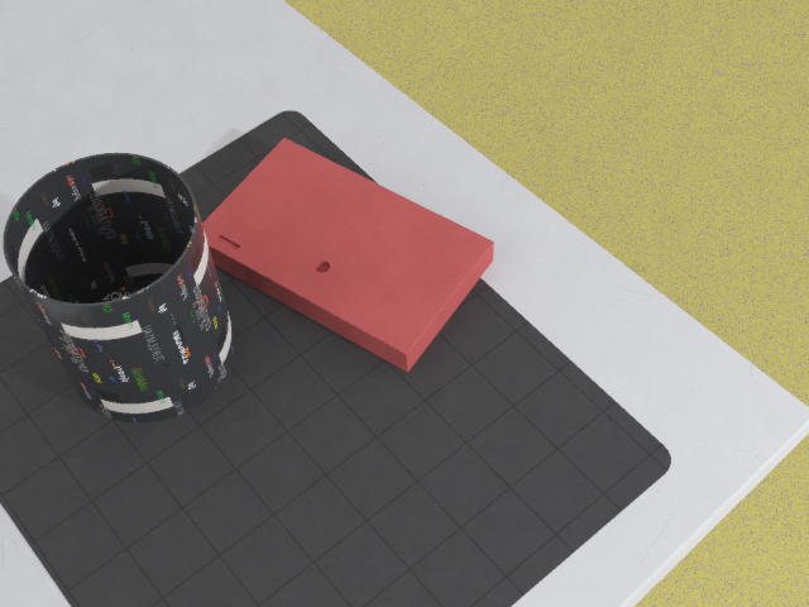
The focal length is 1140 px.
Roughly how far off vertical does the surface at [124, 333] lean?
0 degrees.
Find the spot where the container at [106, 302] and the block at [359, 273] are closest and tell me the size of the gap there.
0.02 m.
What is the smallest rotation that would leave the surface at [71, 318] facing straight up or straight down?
90 degrees.
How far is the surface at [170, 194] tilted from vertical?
0 degrees.
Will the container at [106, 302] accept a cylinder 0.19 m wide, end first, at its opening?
No.
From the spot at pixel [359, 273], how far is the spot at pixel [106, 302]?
0.20 m.
